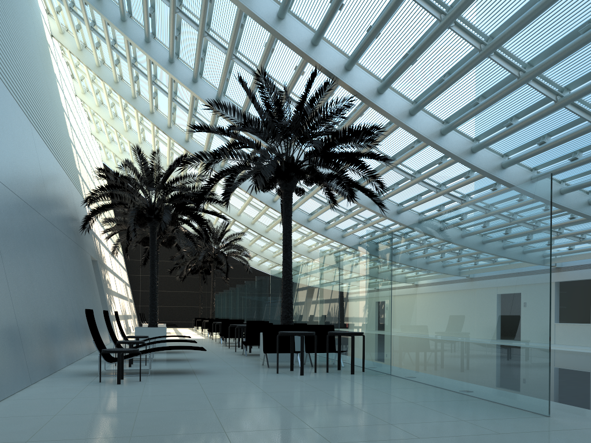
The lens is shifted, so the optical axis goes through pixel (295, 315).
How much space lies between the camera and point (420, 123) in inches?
493

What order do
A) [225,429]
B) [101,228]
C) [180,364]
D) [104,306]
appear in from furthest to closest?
[101,228], [104,306], [180,364], [225,429]

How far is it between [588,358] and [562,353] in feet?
5.84

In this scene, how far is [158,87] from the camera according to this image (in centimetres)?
1985

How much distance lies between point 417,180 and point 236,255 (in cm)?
1701

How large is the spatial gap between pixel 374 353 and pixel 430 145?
21.4 ft

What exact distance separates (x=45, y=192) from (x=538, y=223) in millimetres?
10963

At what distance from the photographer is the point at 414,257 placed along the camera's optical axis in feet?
27.6

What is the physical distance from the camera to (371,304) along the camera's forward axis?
9.15 m

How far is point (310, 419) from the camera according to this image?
519 centimetres

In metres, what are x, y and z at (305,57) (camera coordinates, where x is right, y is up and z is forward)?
(0.24, 6.10, 11.93)

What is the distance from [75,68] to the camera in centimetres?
2470

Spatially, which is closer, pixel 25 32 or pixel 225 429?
pixel 225 429

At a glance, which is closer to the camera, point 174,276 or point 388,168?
point 388,168

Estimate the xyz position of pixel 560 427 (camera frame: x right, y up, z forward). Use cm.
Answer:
(260, -110, 493)

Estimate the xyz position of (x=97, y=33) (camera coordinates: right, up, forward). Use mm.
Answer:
(-7595, 10785, 19278)

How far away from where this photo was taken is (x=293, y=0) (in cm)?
1143

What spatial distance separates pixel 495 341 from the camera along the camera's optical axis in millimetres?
6338

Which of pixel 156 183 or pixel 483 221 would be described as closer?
pixel 483 221

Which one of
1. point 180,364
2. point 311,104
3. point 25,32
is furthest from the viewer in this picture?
point 25,32

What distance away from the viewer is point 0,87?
9.70 metres

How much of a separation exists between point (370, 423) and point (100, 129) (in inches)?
1353

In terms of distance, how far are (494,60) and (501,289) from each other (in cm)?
591
